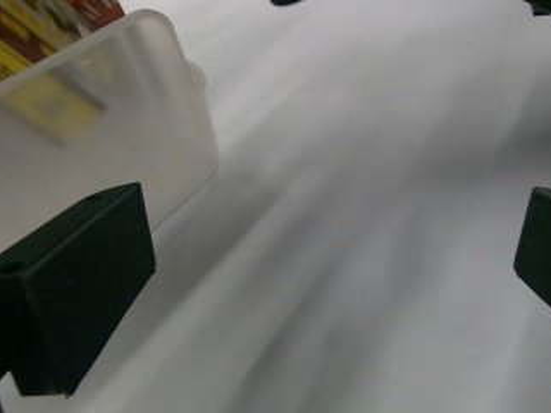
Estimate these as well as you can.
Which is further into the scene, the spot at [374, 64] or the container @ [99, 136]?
spot at [374, 64]

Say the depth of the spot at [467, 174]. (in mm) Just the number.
178

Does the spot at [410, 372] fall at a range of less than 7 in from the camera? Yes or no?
yes

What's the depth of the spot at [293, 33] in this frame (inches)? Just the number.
11.2

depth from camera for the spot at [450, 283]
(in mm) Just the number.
146

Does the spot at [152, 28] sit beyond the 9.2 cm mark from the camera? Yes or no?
yes

